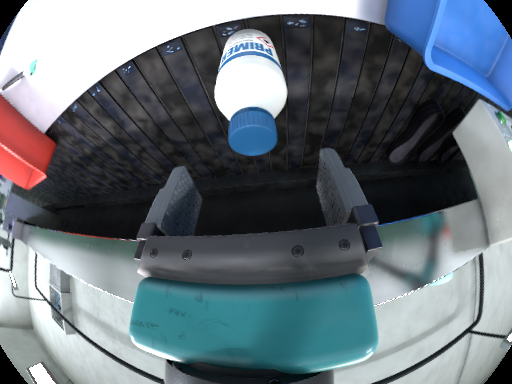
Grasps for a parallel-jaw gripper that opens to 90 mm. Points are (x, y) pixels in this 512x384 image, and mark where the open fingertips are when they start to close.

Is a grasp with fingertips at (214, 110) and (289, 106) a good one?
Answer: Yes

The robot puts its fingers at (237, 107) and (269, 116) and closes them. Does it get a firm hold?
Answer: No

